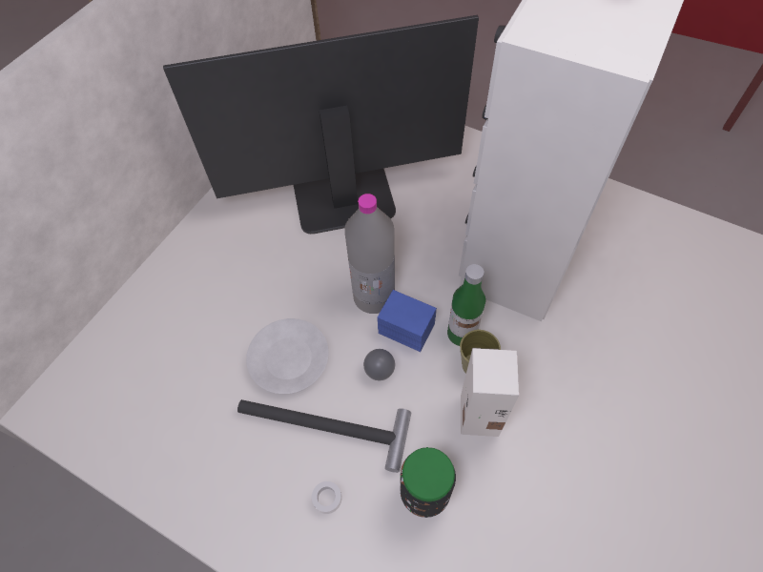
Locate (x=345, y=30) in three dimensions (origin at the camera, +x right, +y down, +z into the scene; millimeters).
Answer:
(-188, -1343, 3080)

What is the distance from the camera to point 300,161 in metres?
1.235

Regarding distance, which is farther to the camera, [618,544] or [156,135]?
[156,135]

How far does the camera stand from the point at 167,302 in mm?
1240

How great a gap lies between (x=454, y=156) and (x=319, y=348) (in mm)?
597

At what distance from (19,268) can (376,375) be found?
650mm

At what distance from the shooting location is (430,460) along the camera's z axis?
924mm

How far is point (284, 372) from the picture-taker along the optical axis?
114.7 cm

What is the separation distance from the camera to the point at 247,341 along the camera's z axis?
118.8 cm

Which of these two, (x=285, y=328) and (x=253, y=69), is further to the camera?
(x=285, y=328)

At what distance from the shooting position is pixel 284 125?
1.143 metres

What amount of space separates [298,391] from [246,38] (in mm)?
776

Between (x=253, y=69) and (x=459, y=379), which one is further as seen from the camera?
(x=459, y=379)

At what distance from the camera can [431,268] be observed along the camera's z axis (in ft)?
4.160

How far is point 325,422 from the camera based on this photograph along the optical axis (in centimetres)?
107.1

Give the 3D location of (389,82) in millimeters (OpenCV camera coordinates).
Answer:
(15, -385, 1111)

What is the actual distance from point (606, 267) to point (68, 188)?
1064mm
